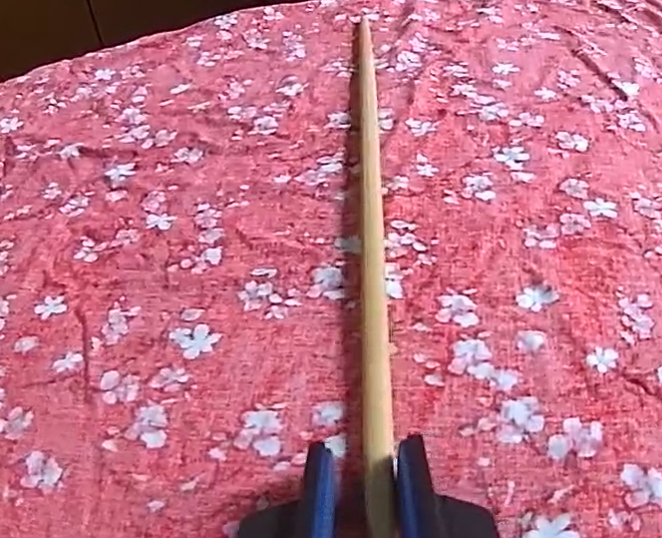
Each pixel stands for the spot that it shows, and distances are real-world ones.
**distance from pixel (471, 267) to pixel (546, 517)?**
0.072 m

**For pixel (546, 517) and pixel (428, 220), whose distance to the camera is larger?**
Pixel (428, 220)

**Which of these two is further from the camera: pixel (537, 417), pixel (117, 121)?**
Pixel (117, 121)

**Say the depth of pixel (471, 267).**
0.161 m

**So how far away from us is pixel (652, 446) in this picture?**
0.118 m

**In the actual world, pixel (117, 121) is how far from pixel (428, 220)?**
0.141 m

